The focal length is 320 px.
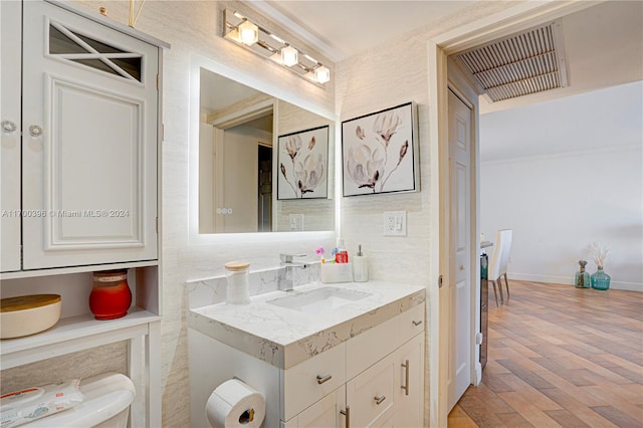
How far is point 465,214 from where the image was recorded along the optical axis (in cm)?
224

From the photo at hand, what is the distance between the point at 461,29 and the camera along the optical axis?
5.20 feet

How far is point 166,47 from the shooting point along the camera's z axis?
1030mm

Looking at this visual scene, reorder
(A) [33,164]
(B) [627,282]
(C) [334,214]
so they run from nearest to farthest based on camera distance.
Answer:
(A) [33,164], (C) [334,214], (B) [627,282]

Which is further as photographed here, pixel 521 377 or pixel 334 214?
pixel 521 377

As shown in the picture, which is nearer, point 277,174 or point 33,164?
point 33,164

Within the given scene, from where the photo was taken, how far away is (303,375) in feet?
3.20

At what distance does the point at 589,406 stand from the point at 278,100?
2.71 metres

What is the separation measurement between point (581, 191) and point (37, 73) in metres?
7.13

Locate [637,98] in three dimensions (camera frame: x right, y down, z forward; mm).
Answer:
(3207, -1167, 3232)

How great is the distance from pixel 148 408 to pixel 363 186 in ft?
4.61

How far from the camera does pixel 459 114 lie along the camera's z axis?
2160 millimetres

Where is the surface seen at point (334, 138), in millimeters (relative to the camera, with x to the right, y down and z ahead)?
(82, -496, 2084)

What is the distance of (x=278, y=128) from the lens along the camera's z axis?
1.74 meters

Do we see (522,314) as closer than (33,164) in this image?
No

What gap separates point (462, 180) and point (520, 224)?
16.2 ft

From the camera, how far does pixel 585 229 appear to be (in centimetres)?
555

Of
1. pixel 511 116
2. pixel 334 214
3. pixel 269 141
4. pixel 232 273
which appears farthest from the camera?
pixel 511 116

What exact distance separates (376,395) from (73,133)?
137 cm

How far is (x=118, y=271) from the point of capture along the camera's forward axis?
102 cm

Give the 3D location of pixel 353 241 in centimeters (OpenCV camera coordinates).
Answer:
(20, 17, 199)

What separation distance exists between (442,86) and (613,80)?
172 centimetres

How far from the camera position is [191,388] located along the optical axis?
1.25 m
